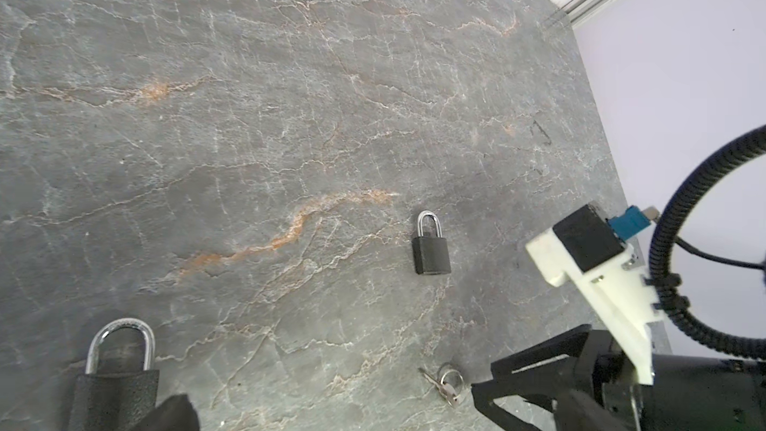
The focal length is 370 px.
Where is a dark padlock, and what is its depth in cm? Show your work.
Location: (427, 247)
Endpoints: (424, 210), (434, 274)
Size in pixels = √((434 − 424)² + (274 − 210)²) = 65 px
Physical size ≈ 5.6 cm
Distance = focal length × physical size / size in pixels = 370 × 5.6 / 65 = 31.9 cm
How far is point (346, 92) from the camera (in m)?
0.309
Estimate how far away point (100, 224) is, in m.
0.185
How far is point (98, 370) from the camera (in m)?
0.168
